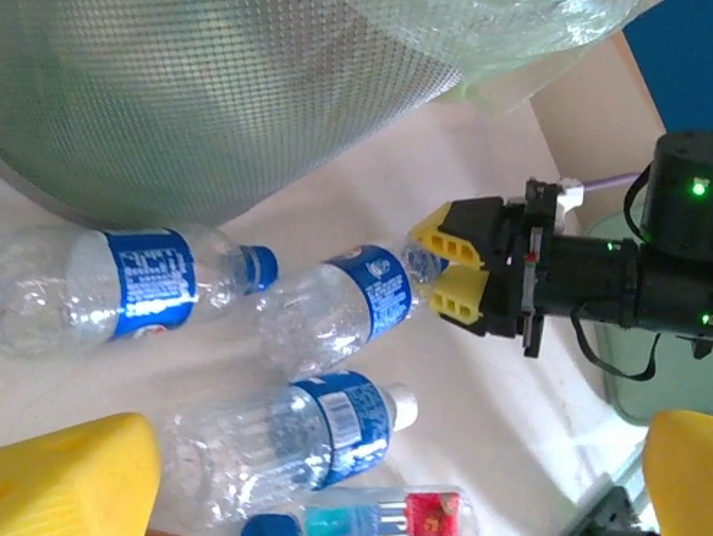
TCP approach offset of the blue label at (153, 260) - 7.0 in
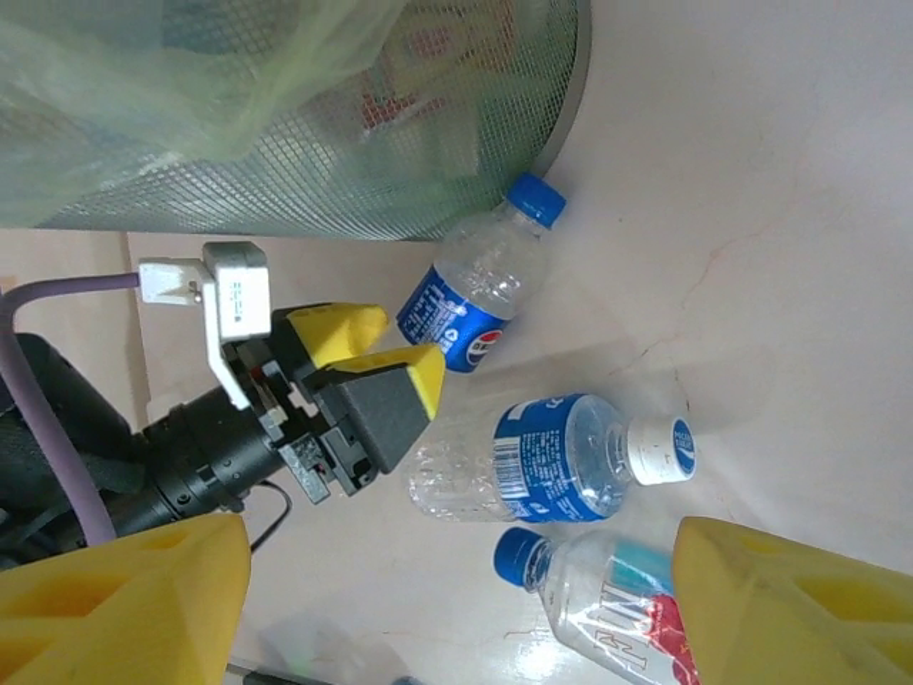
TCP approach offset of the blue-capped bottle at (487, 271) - 9.1 in
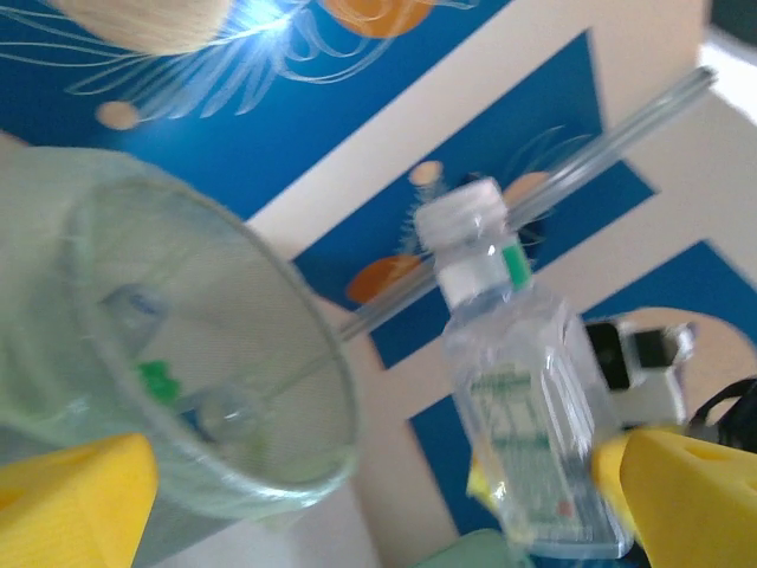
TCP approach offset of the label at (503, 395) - 3.3 in
